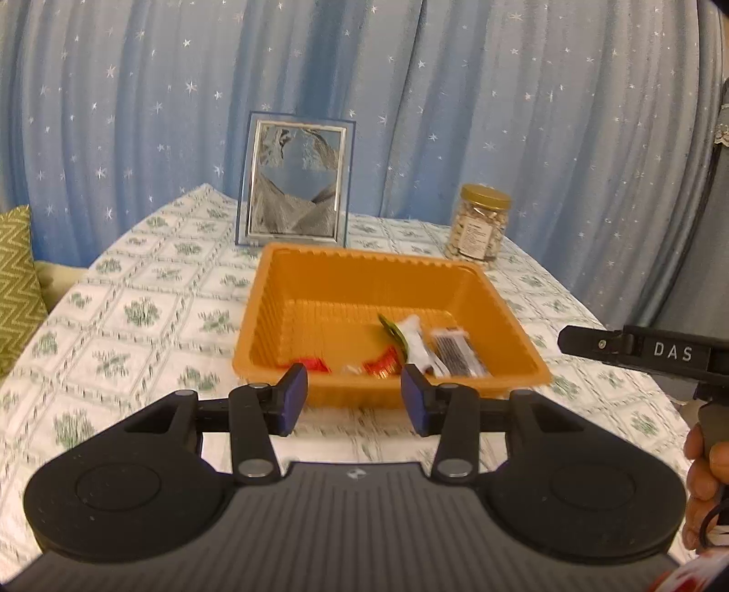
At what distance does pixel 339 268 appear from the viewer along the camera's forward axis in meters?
0.41

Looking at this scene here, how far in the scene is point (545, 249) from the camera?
38.17 inches

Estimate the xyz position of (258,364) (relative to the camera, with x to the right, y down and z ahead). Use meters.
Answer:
(-0.077, 0.061, 0.256)

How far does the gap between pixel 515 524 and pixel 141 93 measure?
922mm

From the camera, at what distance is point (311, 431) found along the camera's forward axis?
261 mm

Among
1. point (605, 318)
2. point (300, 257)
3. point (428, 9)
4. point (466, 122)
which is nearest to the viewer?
point (300, 257)

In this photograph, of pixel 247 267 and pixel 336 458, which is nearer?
pixel 336 458

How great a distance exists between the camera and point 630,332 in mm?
137

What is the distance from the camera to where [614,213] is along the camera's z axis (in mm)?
926

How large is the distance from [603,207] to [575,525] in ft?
3.52

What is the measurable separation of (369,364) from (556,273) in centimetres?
89.3

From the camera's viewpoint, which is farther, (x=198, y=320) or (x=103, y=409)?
(x=198, y=320)

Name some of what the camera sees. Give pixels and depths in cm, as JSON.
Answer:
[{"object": "ribbed orange plastic tray", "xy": [510, 318], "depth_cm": 33.6}]

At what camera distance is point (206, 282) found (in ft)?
1.36

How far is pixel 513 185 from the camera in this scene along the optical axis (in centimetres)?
78.2

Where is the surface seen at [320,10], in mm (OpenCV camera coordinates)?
(-81, -625, 575)

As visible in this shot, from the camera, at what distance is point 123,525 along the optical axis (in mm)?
36

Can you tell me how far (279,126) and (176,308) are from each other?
0.32 m
